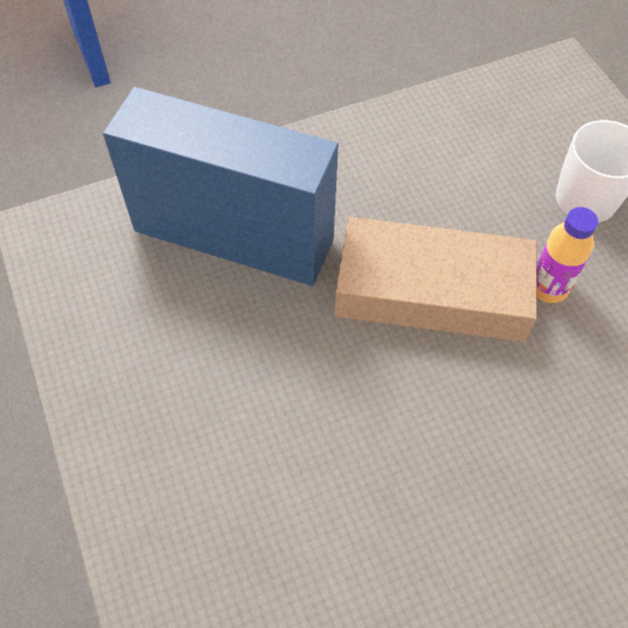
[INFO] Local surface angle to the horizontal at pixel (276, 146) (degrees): 0
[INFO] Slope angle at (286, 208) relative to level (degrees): 90
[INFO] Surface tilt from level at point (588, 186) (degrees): 88
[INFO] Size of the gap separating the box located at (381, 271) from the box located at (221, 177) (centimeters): 1.5
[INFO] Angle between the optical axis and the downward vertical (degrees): 30
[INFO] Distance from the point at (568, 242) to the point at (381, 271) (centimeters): 18.8
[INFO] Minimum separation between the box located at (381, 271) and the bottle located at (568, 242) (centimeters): 0.4
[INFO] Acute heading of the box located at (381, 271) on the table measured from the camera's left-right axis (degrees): 9
